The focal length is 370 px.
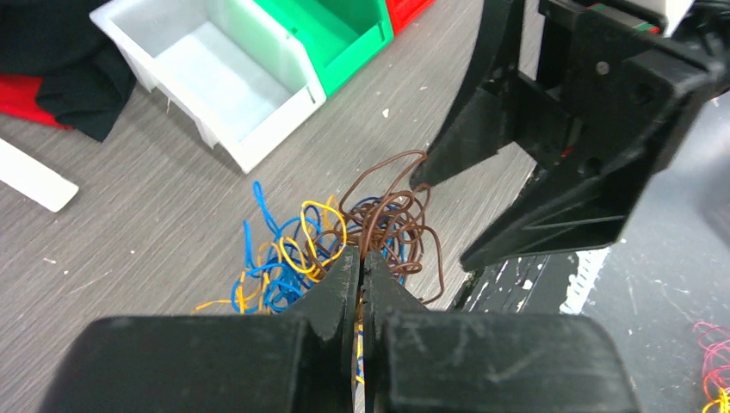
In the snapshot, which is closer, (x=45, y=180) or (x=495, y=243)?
(x=495, y=243)

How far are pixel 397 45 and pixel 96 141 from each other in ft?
1.18

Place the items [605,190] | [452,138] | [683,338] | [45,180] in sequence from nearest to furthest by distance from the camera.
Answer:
1. [605,190]
2. [452,138]
3. [45,180]
4. [683,338]

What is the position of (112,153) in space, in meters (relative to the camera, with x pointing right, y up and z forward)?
(-0.252, 0.055, 0.368)

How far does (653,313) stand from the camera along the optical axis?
0.46 meters

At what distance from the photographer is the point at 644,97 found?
0.435ft

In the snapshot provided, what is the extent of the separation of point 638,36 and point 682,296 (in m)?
0.50

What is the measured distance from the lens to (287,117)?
0.38 meters

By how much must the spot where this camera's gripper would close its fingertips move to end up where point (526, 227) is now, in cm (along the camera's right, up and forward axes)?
(8.1, 0.9, 3.1)

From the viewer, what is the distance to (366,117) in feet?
1.45

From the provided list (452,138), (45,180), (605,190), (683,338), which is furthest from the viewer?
(683,338)

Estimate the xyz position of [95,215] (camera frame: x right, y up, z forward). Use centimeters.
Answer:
(-25.7, -0.6, 35.1)

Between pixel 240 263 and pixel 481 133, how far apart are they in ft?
0.86

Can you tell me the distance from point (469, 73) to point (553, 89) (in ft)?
0.15

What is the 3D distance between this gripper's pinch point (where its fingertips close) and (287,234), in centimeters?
24.9

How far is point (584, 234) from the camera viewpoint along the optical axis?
194 mm

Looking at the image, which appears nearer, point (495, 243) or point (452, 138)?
point (495, 243)

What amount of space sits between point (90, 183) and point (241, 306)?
19.3cm

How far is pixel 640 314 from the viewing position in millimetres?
458

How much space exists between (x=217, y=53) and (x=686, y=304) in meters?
0.66

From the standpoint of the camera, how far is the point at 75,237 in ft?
1.12

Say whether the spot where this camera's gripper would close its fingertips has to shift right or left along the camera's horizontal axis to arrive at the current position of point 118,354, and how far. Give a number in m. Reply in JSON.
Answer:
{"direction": "left", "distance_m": 0.019}

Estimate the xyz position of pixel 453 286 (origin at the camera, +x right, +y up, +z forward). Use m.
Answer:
(0.099, -0.087, 0.417)

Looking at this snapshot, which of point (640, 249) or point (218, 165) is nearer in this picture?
point (218, 165)

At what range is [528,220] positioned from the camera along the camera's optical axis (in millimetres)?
175

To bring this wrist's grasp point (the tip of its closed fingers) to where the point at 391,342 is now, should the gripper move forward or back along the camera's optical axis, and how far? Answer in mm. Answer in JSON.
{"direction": "back", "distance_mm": 115}

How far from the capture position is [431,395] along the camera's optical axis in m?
0.03
